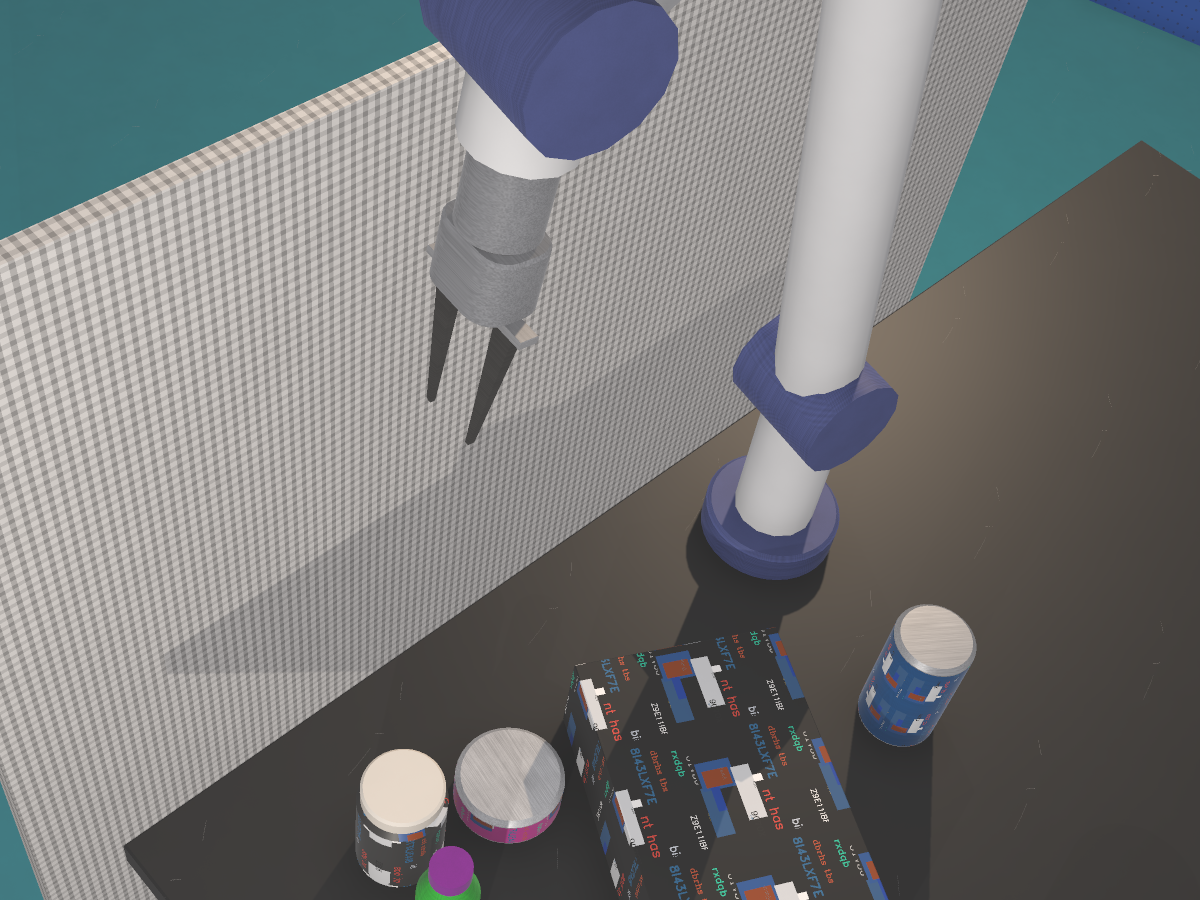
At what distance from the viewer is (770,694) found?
122.9 cm

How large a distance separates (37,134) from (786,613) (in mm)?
1716

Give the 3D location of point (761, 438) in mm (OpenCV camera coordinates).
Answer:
(135, -10, 1323)

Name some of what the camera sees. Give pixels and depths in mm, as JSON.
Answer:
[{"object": "can", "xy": [508, 785], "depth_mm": 1208}]

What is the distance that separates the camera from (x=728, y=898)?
112.0 cm

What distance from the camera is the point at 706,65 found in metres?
1.469

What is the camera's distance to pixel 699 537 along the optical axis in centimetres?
142.2

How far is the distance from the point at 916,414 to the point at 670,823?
0.565 metres

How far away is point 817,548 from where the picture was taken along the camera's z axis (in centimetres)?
138.8

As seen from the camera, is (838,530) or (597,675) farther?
(838,530)

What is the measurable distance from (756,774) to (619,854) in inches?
4.65

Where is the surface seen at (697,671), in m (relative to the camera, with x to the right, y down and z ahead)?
(0.076, 0.173, 1.234)

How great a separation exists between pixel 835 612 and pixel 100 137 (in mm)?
1687

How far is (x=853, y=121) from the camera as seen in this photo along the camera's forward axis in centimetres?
99.6

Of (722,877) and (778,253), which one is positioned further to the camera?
(778,253)

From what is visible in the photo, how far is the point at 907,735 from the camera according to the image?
1293 millimetres

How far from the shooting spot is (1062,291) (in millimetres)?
1686

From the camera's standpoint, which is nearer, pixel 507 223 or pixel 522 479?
pixel 507 223
